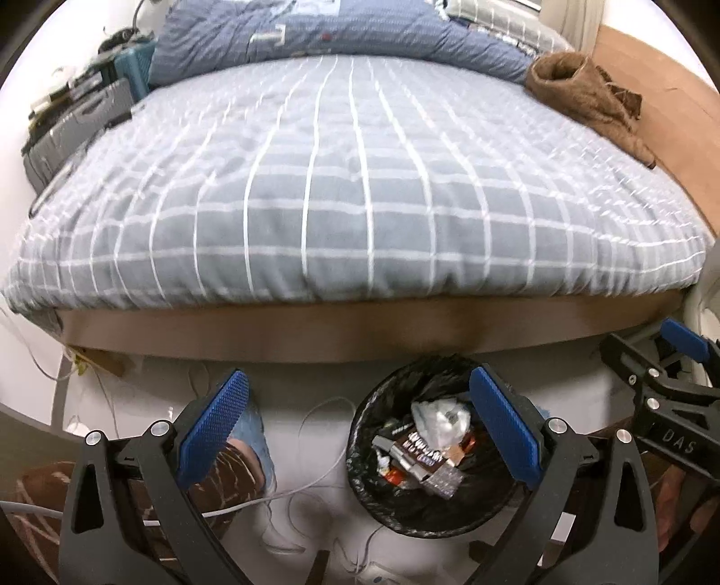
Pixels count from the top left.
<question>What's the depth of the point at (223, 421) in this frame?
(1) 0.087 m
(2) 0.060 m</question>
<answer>1</answer>
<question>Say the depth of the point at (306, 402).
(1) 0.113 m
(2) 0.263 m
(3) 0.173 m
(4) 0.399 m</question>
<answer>2</answer>
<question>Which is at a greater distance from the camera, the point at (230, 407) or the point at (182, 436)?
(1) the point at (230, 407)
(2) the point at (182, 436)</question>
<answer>1</answer>
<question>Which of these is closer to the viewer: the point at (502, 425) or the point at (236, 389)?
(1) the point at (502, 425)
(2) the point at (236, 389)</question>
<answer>1</answer>
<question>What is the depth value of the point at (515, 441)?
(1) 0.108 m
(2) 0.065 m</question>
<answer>2</answer>
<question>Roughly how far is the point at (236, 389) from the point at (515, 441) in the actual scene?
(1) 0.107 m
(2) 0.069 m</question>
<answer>1</answer>
